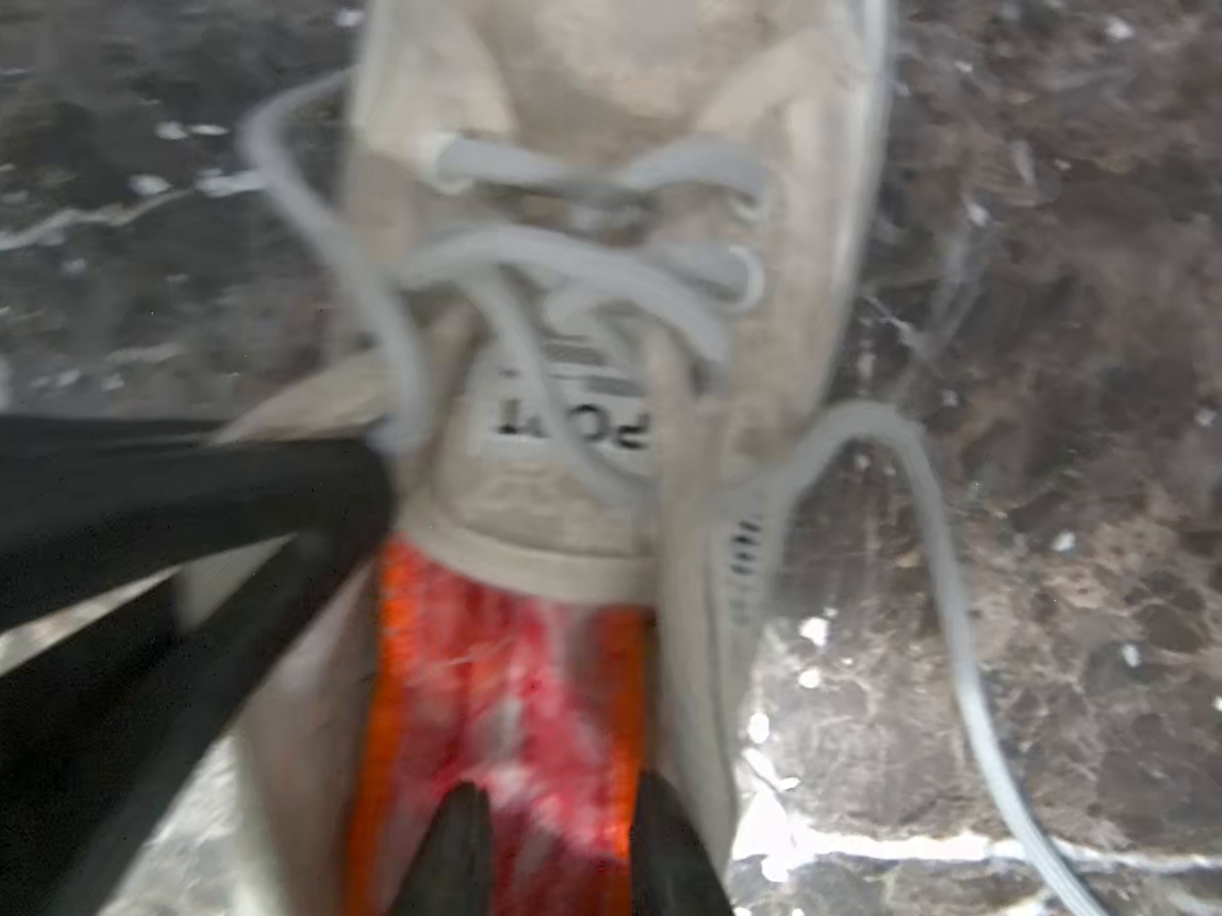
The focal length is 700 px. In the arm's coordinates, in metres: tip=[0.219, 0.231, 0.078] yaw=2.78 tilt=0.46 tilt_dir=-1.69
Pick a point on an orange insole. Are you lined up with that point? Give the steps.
Orange insole: pixel (506, 691)
Spot straight below the gripper: (572, 727)
Gap right in the picture ≈ -0.012 m
Gap up in the picture ≈ 0.005 m
Picture right, in the arm's axes = (cos(yaw), sin(yaw)) = (cos(2.78), sin(2.78)) = (-0.935, 0.354)
Picture up, in the arm's axes = (-sin(yaw), cos(yaw)) = (-0.354, -0.935)
Move = gap right * picture right + gap up * picture up = -0.012 * (-0.935, 0.354) + 0.005 * (-0.354, -0.935) = (0.009, -0.009) m
New position = tip + move = (0.219, 0.231) + (0.009, -0.009) = (0.228, 0.222) m
Distance to move = sqrt(0.009^2 + (-0.009)^2) = 0.013 m
Lined up (within 0.02 m)? 0.013 < 0.02, so yes
